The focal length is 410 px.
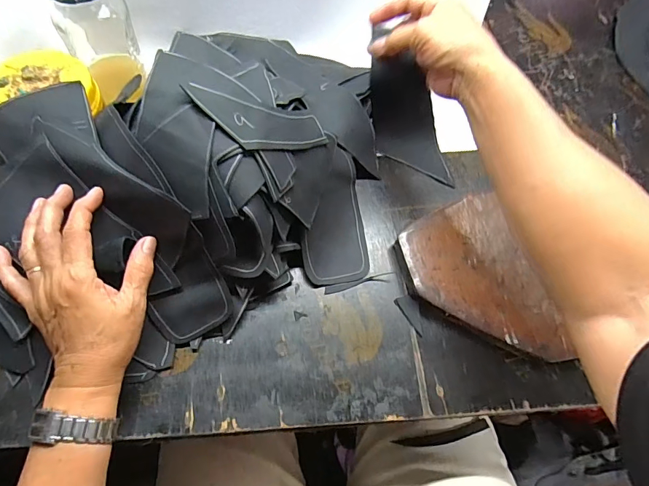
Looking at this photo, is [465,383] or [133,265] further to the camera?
[465,383]

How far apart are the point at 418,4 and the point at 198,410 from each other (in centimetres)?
42.0

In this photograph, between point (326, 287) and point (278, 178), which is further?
point (326, 287)

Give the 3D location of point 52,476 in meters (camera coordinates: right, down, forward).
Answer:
(-0.185, 0.159, 0.260)

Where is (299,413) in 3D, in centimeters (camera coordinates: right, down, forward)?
(-2.3, 14.7, 34.9)

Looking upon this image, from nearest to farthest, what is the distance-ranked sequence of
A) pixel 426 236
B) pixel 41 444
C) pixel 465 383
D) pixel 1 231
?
pixel 41 444 < pixel 1 231 < pixel 465 383 < pixel 426 236

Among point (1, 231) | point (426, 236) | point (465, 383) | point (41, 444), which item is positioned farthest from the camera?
point (426, 236)

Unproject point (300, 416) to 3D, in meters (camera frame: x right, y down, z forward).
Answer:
(-0.021, 0.149, 0.349)

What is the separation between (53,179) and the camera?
1.061 ft

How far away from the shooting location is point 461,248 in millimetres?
419

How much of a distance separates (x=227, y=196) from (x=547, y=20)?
570mm

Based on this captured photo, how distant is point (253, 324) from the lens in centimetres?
37.6

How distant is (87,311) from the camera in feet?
0.95

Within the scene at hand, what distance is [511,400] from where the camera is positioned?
379mm

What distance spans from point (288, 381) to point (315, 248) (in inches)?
4.97

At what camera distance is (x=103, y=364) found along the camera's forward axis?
0.965 feet

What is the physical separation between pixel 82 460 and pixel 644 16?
87.4 cm

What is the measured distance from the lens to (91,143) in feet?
1.06

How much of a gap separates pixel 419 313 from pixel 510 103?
197mm

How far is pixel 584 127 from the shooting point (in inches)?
21.09

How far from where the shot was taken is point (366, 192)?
45.4cm

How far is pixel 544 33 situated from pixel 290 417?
0.61 metres

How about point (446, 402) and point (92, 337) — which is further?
point (446, 402)
